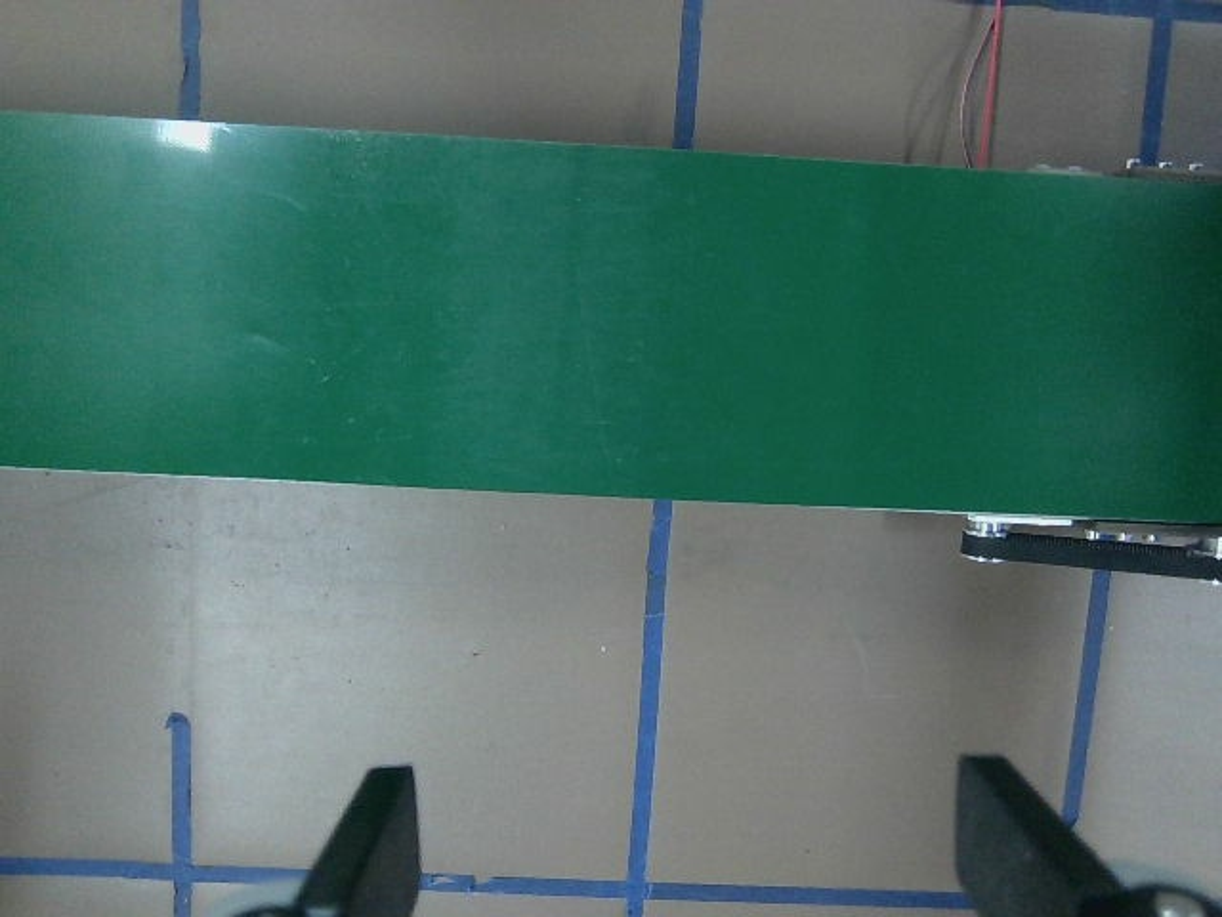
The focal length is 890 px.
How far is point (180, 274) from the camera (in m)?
0.372
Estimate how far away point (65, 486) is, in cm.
45.1
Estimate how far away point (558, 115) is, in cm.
43.7
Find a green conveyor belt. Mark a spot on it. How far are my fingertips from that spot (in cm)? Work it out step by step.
Where the fingertips would meet: at (680, 778), depth ≈ 16.0 cm
Green conveyor belt: at (294, 304), depth ≈ 37.5 cm
Ahead = object depth - fingertip depth = 37.5 - 16.0 = 21.5 cm
Right of the fingertips ≈ -14.7 cm
Down from the fingertips ≈ -12.3 cm
Total distance = √(ahead² + right² + down²) = √(21.5² + (-14.7)² + (-12.3)²) = 28.8 cm
